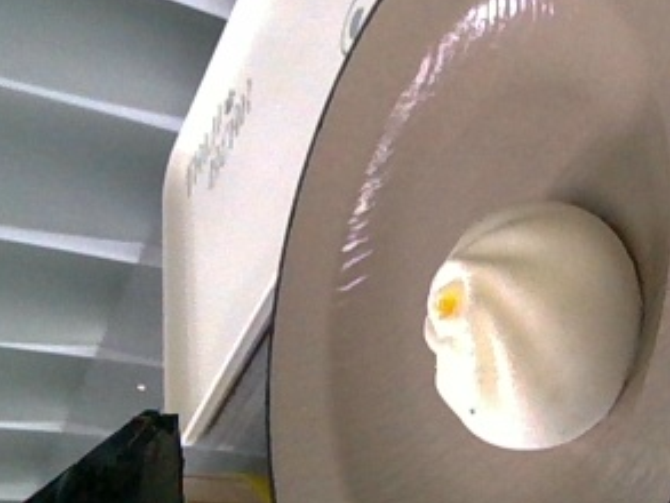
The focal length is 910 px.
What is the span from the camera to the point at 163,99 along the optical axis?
720mm

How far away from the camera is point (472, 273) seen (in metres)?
0.200

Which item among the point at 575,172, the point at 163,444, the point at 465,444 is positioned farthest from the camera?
the point at 465,444

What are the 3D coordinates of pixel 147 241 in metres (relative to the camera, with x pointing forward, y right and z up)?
(0.817, -0.160, 0.009)

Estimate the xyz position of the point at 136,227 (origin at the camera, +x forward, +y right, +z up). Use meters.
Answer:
(0.816, -0.169, 0.021)

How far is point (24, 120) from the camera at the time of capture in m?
0.768

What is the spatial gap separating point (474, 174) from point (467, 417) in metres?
0.099

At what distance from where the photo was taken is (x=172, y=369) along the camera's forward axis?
0.616 m

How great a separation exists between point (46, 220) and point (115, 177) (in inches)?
2.58

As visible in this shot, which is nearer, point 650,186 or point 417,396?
point 650,186

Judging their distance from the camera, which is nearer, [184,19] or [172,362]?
[172,362]

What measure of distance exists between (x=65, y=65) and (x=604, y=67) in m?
0.541

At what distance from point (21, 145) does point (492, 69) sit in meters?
0.580

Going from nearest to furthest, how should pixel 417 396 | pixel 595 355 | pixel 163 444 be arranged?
pixel 163 444, pixel 595 355, pixel 417 396

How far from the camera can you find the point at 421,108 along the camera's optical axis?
302 mm

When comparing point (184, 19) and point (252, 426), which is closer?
point (252, 426)

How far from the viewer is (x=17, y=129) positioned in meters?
0.766

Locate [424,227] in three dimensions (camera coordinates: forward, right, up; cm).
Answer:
(30.3, 3.0, 0.8)

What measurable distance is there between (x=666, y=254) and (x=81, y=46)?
580 mm

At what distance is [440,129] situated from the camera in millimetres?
297

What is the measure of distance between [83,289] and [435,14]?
0.655 m

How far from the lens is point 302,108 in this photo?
0.512 meters

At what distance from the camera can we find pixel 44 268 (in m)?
0.851
